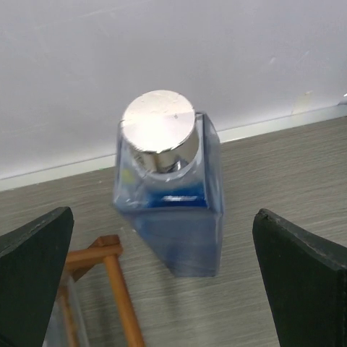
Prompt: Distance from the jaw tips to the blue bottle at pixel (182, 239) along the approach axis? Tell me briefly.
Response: Close to 24 millimetres.

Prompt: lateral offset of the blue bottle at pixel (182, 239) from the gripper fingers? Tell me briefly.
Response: About 15 millimetres right, I think.

